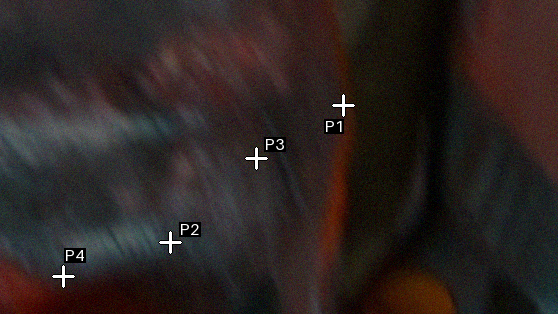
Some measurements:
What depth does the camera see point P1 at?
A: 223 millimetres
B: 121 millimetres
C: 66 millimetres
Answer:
B: 121 millimetres
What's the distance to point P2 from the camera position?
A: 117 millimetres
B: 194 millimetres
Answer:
A: 117 millimetres
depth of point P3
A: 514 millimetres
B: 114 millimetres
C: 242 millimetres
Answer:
B: 114 millimetres
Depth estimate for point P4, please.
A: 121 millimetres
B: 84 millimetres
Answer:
A: 121 millimetres
